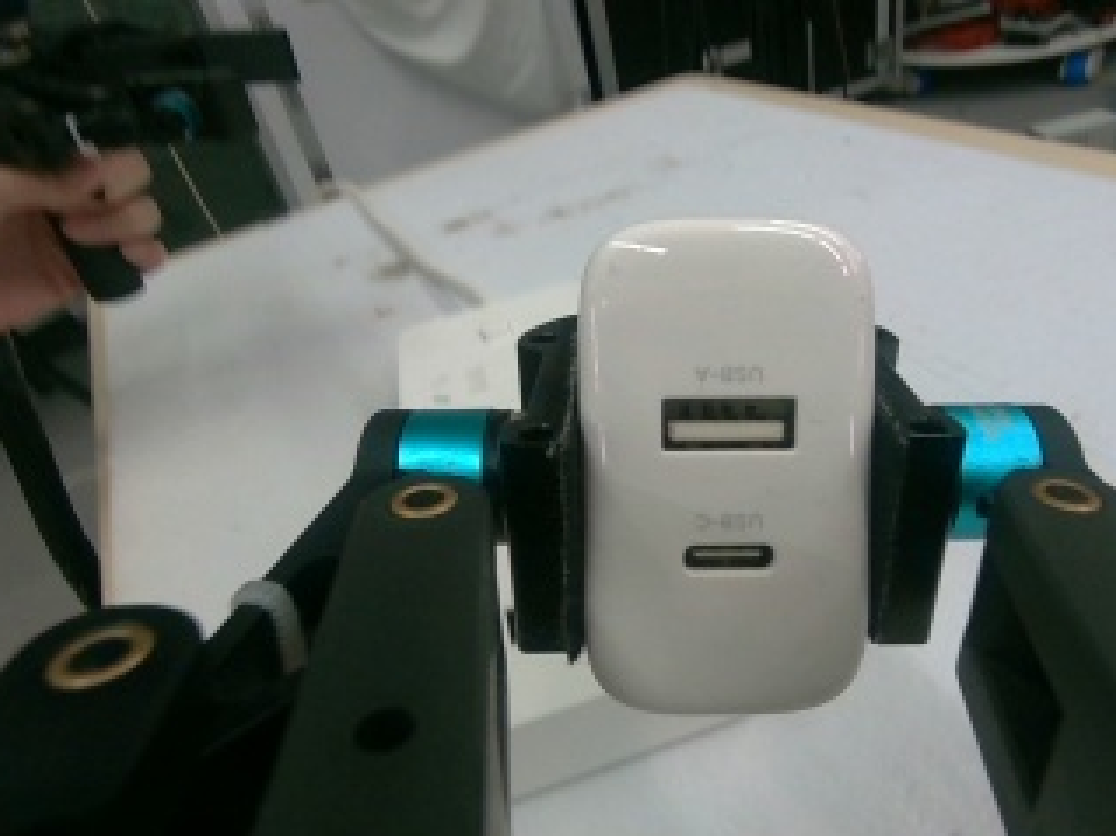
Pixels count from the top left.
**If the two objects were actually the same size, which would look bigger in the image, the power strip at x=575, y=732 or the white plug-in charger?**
the white plug-in charger

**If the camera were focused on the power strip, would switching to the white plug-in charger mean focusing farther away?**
no

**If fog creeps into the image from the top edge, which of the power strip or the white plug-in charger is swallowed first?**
the white plug-in charger

